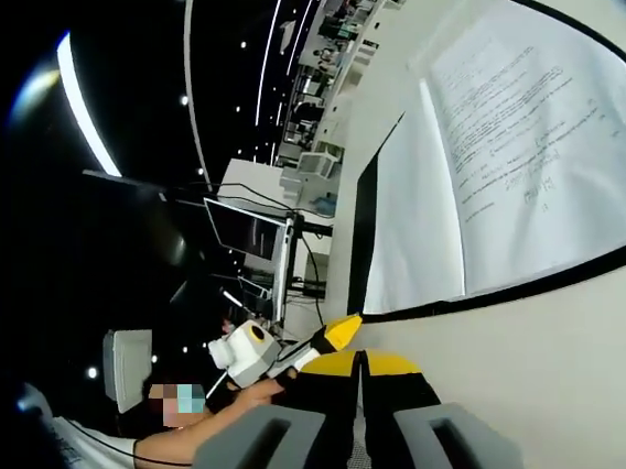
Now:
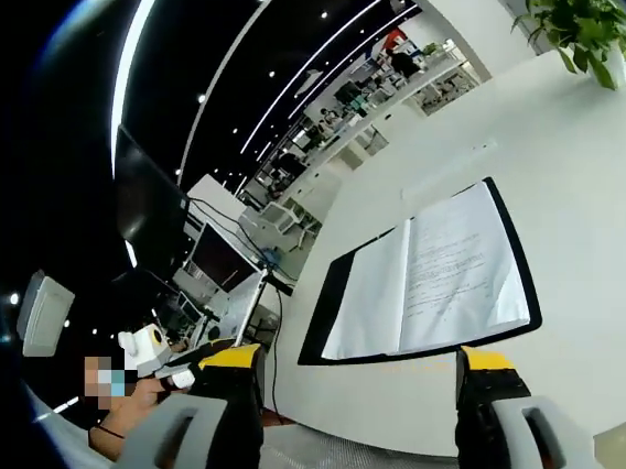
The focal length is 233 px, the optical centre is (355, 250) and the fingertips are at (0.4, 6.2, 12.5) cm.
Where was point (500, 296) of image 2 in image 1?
out of view
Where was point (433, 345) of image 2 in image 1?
[534, 273]
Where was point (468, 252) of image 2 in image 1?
[533, 74]
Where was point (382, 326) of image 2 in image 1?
[429, 247]
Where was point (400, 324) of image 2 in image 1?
[458, 237]
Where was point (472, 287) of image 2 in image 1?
[574, 126]
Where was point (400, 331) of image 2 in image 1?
[462, 254]
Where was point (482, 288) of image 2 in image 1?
[595, 122]
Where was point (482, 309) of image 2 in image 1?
[620, 164]
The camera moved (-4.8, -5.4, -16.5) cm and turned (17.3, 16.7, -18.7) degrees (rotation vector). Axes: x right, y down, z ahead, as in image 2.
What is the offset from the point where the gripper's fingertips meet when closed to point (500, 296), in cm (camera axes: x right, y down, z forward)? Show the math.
In image 1: out of view, so can't triangulate
Depth by eye ~ 23.8 cm
Right of the camera ~ 17.6 cm
Down from the camera ~ 5.5 cm
Offset = (right, down, depth) - fingertips = (17.6, 5.5, 23.8) - (0.4, 6.2, 12.5) = (17.2, -0.7, 11.3) cm
If I closed now, would that point be between the fingertips? no
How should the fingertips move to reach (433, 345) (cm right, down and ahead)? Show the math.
In image 1: (534, 273)
Lens distortion: too large to triangulate
Depth by eye ~ 27.5 cm
Right of the camera ~ 10.2 cm
Down from the camera ~ 12.4 cm
Offset = (right, down, depth) - fingertips = (10.2, 12.4, 27.5) - (0.4, 6.2, 12.5) = (9.8, 6.2, 15.0) cm
If I closed now, would that point be between the fingertips? no
